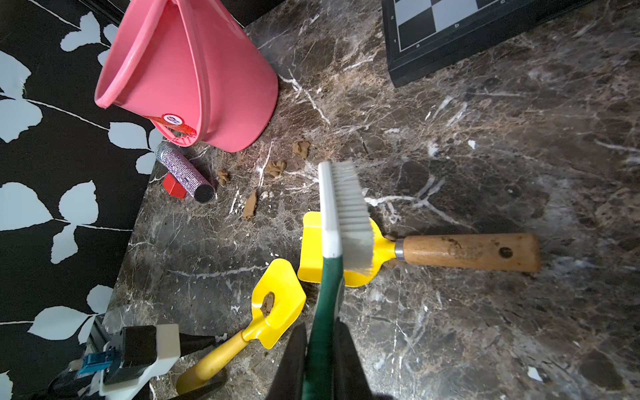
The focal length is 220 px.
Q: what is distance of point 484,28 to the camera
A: roughly 18.8 cm
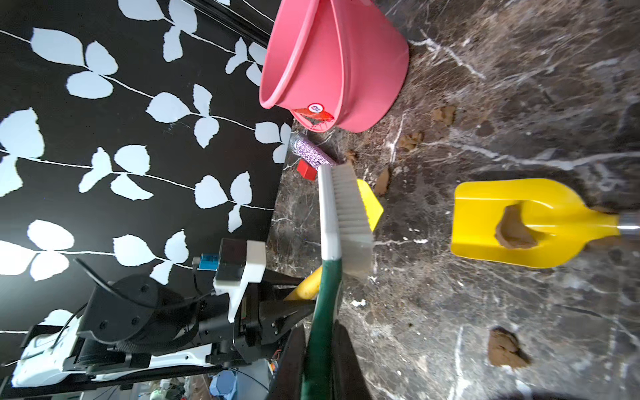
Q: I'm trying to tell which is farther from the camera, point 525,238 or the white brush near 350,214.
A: point 525,238
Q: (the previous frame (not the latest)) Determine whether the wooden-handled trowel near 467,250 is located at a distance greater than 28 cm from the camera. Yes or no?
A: no
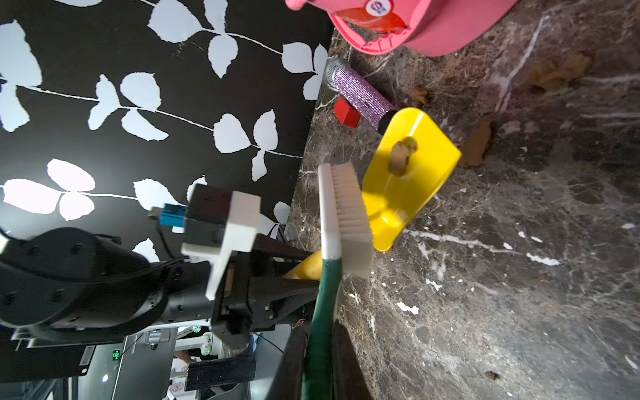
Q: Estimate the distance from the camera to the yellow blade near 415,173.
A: roughly 14.9 cm
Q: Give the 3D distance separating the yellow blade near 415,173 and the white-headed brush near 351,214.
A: roughly 5.7 cm
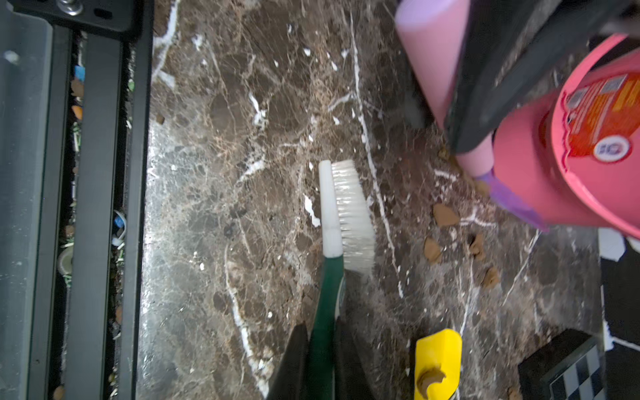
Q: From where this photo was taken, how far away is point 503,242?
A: roughly 32.2 cm
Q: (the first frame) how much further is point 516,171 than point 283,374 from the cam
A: roughly 10.5 cm
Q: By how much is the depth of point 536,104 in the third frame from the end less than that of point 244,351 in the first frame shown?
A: 7.6 cm
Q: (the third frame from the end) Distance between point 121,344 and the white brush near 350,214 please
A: roughly 24.1 cm
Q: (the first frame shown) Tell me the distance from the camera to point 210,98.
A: roughly 26.5 cm
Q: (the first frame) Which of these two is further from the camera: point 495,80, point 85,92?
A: point 85,92
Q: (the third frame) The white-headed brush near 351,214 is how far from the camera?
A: roughly 12.7 cm
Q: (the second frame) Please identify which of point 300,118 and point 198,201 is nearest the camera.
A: point 300,118
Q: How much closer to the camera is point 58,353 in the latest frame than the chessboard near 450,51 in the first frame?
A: 5.3 cm
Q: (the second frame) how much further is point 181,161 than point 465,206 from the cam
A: roughly 44.8 cm
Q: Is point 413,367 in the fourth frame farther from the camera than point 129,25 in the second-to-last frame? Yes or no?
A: no
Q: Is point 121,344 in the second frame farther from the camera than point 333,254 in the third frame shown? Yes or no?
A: yes
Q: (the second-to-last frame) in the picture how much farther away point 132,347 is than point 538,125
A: roughly 59.8 cm
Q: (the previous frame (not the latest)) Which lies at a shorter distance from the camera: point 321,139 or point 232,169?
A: point 321,139
